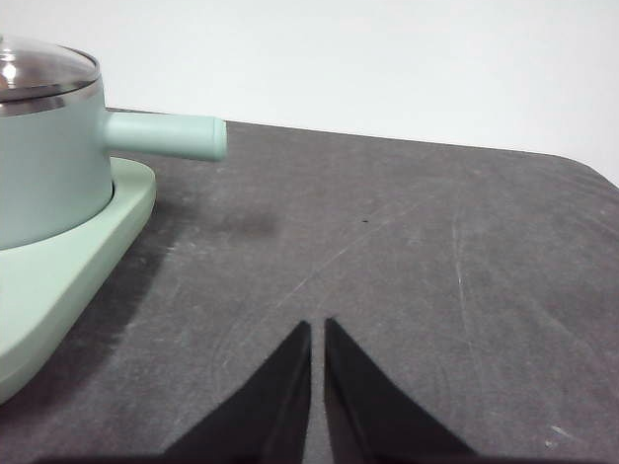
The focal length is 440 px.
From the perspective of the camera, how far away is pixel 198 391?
265mm

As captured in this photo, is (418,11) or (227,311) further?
(418,11)

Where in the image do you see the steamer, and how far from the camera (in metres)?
(40, 161), 0.263 metres

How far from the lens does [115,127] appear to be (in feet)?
0.992

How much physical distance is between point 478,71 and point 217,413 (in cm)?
70.8

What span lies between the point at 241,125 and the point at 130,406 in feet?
1.715

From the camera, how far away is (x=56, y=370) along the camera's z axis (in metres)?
0.267

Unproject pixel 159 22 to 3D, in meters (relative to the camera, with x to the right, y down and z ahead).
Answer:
(-0.221, -0.310, 0.661)

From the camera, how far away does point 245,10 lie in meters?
0.650

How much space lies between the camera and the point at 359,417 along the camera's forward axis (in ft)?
0.248

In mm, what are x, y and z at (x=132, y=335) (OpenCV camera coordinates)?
(-117, 68, 297)

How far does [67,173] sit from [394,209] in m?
0.331

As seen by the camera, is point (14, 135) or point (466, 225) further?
point (466, 225)

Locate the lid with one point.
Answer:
[37, 67]

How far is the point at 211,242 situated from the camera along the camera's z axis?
0.405 meters

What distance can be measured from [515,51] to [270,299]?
1.827 ft

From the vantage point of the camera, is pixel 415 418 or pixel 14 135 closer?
pixel 415 418

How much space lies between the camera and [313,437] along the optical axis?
246 millimetres

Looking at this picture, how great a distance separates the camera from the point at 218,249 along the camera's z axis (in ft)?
1.302
